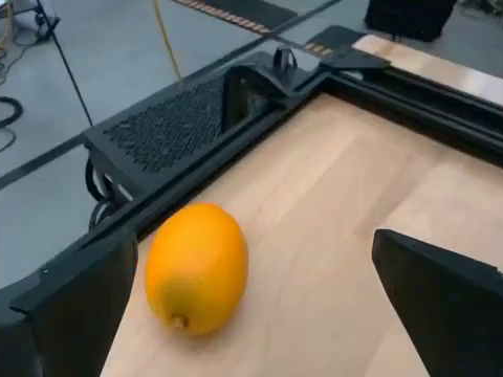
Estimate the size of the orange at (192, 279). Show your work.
Physical size ≈ 6.8 cm
Endpoints: (175, 328), (219, 208)
Size in pixels = √((219 − 175)² + (328 − 208)²) = 128 px
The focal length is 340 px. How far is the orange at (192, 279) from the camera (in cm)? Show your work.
Distance from the camera = focal length × physical size ÷ size in pixels = 340 × 6.8 ÷ 128 = 18.1 cm
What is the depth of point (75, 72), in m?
2.05
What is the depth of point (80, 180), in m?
1.45
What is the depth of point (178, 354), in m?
0.19
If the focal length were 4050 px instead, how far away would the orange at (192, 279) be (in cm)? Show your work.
Distance from the camera = focal length × physical size ÷ size in pixels = 4050 × 6.8 ÷ 128 = 215.2 cm
